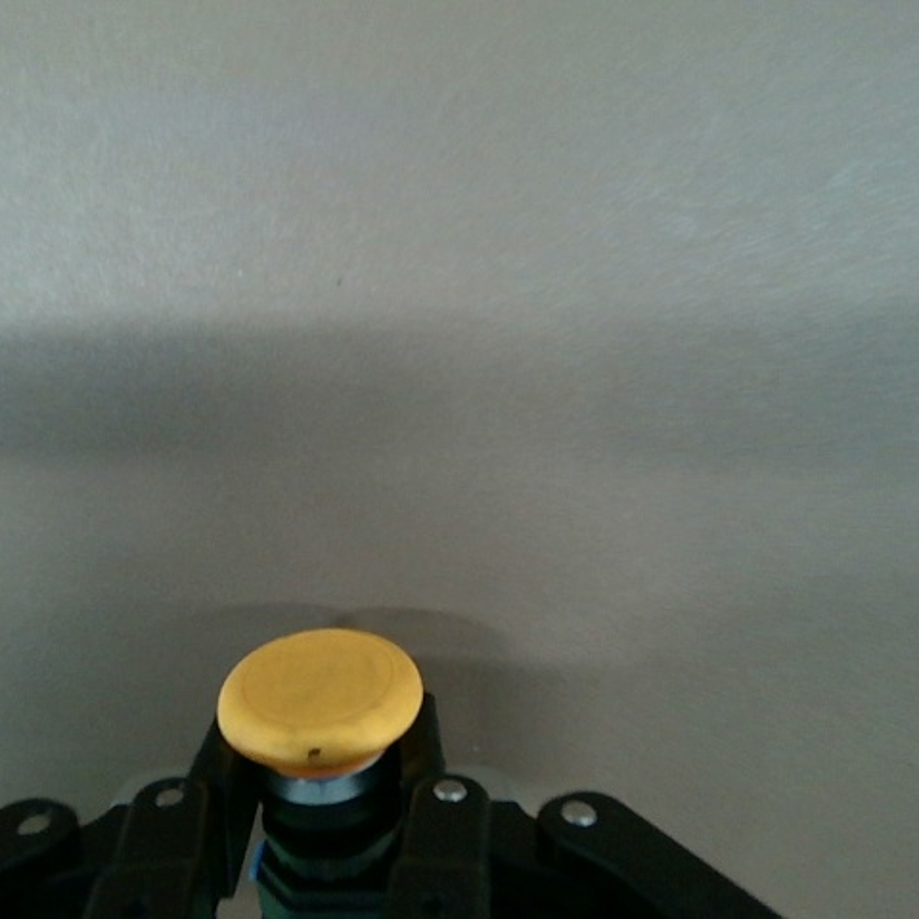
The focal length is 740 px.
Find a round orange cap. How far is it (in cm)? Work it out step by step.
Pixel: (322, 699)
Edge pixels: (217, 703), (420, 703)
Size in the image = 420 - 217 = 203 px
Actual size ≈ 3.8 cm
Depth = focal length · actual size / size in the image = 740 · 3.8 / 203 = 13.9 cm
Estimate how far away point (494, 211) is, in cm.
15.1
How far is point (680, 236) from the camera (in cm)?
14.6
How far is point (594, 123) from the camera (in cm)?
14.5
